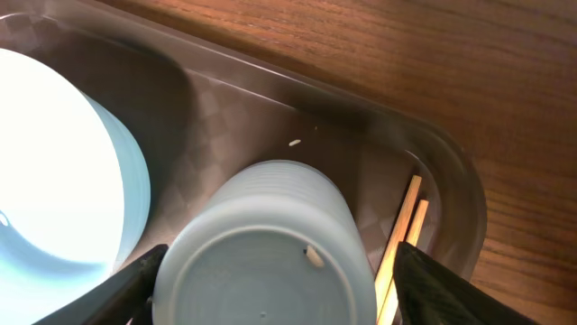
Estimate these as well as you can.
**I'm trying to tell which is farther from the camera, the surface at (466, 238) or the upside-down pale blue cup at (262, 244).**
The surface at (466, 238)

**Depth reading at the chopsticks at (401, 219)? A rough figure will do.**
15 cm

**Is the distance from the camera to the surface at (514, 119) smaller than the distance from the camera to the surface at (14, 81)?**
No

